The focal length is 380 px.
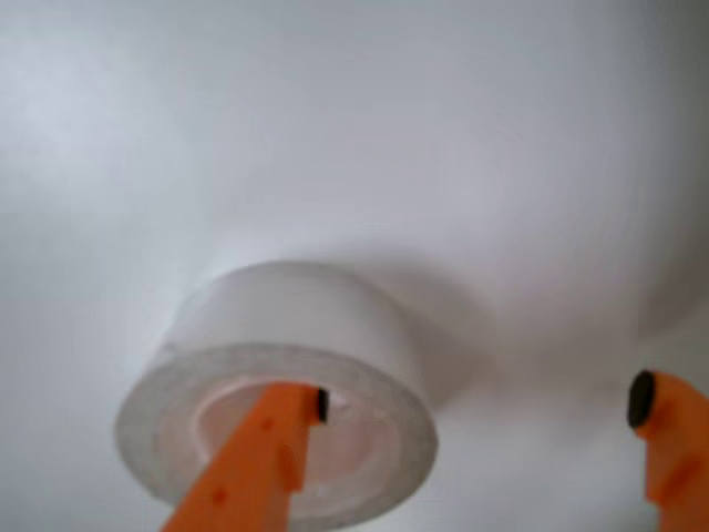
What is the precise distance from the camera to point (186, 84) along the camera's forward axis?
0.096 metres

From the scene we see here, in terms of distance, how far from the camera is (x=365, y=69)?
0.097 meters

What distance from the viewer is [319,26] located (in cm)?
9.3

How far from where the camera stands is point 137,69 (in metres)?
0.094

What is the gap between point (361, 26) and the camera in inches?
3.66

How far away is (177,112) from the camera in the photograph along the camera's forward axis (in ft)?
0.323

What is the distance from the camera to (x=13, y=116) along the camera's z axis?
96 millimetres
